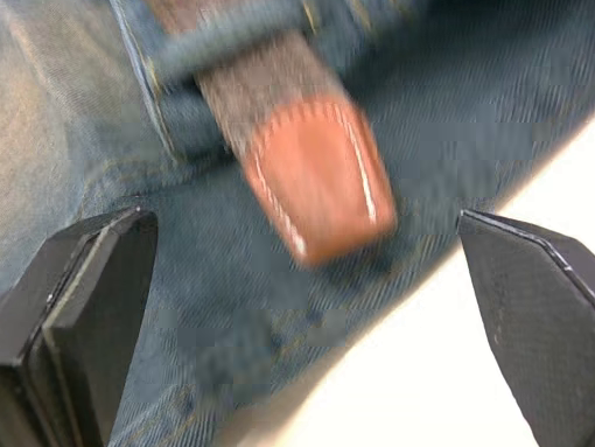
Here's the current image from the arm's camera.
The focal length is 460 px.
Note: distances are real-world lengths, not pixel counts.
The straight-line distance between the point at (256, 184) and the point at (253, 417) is 0.063 metres.
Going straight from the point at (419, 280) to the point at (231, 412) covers 0.060 metres.
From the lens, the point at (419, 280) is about 0.121 metres away.
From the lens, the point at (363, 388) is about 0.121 metres away.
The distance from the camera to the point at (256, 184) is 0.112 metres.
